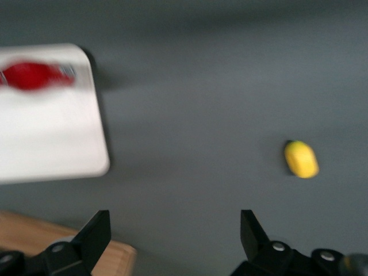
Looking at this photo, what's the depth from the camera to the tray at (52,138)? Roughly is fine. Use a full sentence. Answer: In this image, the depth of the tray at (52,138) is roughly 46 centimetres.
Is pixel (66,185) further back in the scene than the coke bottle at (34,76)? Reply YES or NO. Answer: YES
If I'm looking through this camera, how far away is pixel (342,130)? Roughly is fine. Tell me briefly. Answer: Pixel (342,130) sits 47 centimetres from the camera.
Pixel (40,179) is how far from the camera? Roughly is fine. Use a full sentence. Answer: The estimated depth of pixel (40,179) from the camera is 49 centimetres.
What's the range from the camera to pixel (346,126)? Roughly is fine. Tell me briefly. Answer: The distance between the lens and pixel (346,126) is 47 centimetres.
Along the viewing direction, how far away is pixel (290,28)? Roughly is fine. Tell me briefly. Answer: Pixel (290,28) lies at roughly 41 centimetres from the camera.
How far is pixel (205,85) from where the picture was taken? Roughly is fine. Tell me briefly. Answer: Pixel (205,85) appears at a camera distance of 44 centimetres.
